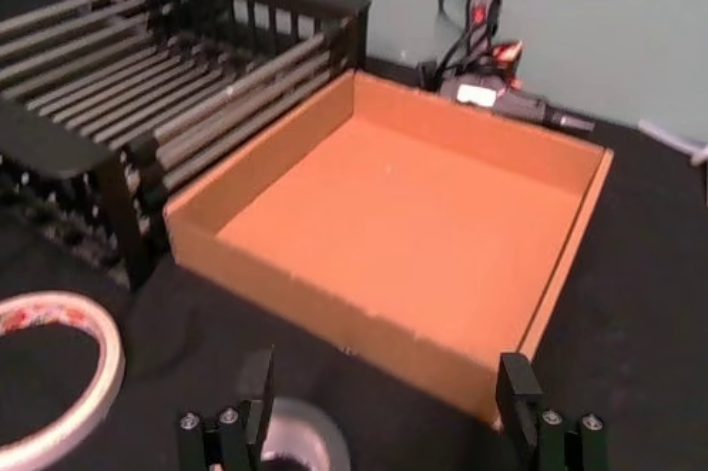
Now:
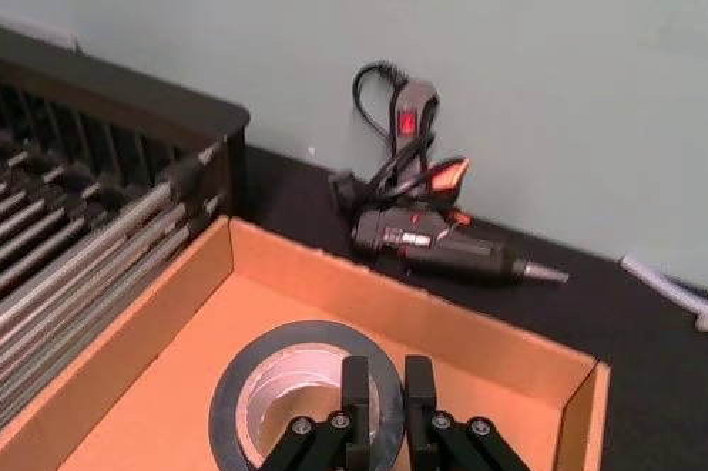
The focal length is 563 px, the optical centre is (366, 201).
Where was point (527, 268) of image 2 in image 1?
[563, 118]
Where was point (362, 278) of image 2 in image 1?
[444, 107]
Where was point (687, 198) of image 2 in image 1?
[684, 67]
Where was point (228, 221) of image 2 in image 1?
[354, 72]
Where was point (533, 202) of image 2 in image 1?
[570, 81]
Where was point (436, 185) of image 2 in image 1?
[498, 58]
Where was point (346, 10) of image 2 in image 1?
out of view
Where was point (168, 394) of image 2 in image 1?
[317, 172]
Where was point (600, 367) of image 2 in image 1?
[606, 154]
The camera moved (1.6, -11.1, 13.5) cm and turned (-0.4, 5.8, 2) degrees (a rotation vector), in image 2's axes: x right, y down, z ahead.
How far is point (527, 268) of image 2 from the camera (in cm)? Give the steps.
Same point in image 1: (563, 118)
Lens distortion: small
Corrected for the turn = (563, 118) rotated by (0.4, -5.8, -2) degrees = (498, 111)
Shift in y = 111 − 268 = -157 px
Pixels from centre = 111 − 201 = -90 px
Depth = (focal length × move down − pixels from centre × move ahead) ÷ shift = (563 × (-11.1) − (-90) × 13.5) ÷ (-157) = (-6249.3 − (-1215)) ÷ (-157) = -5034.3 ÷ (-157) = 32.1 cm
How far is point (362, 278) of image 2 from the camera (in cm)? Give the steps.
Same point in image 1: (444, 107)
Lens distortion: small
Corrected for the turn = (444, 107) rotated by (0.4, -5.8, -2) degrees = (383, 102)
Shift in y = 102 − 278 = -176 px
Pixels from centre = 102 − 201 = -99 px
Depth = (focal length × move down − pixels from centre × move ahead) ÷ shift = (563 × (-11.1) − (-99) × 13.5) ÷ (-176) = (-6249.3 − (-1336.5)) ÷ (-176) = -4912.8 ÷ (-176) = 27.9 cm
